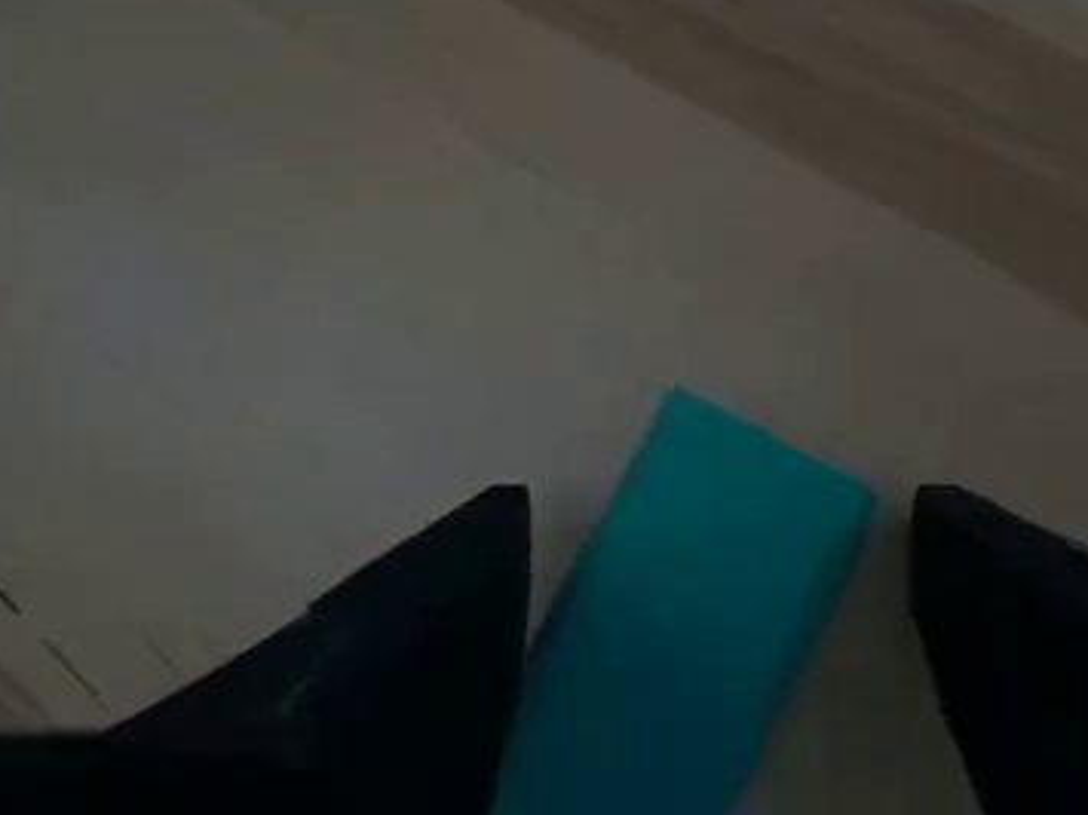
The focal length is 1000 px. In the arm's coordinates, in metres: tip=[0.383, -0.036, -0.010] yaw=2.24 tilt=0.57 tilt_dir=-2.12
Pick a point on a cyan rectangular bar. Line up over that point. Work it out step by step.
Cyan rectangular bar: at (672, 602)
Going straight down, the gripper lands at: (730, 516)
Error right in the picture ≈ -0.005 m
Error up in the picture ≈ -0.009 m
Picture right, in the arm's axes = (cos(yaw), sin(yaw)) = (cos(2.24), sin(2.24)) = (-0.620, 0.784)
Picture up, in the arm's axes = (-sin(yaw), cos(yaw)) = (-0.784, -0.620)
Move = error right × picture right + error up × picture up = -0.005 × (-0.620, 0.784) + (-0.009) × (-0.784, -0.620) = (0.010, 0.002) m
Goal = tip + move = (0.383, -0.036) + (0.010, 0.002) = (0.393, -0.034) m
Distance to move = √(0.010² + 0.002²) = 0.010 m
Lined up already (within 0.02 m)? 0.010 < 0.02, so yes
